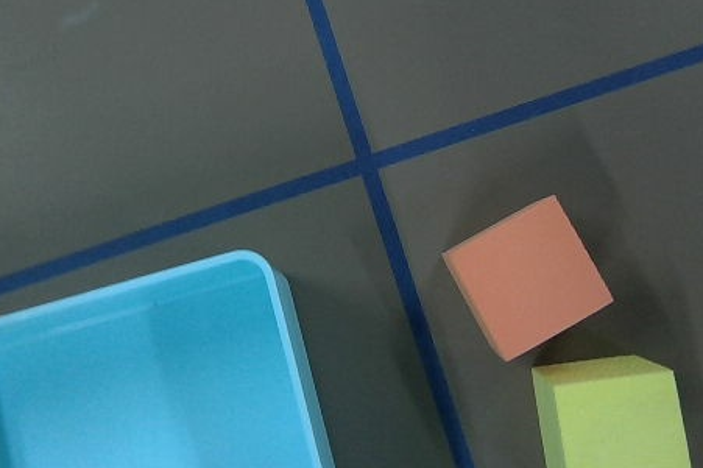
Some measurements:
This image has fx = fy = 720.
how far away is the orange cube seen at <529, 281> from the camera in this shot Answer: around 0.368 metres
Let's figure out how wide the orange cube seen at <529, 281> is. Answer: around 0.066 metres
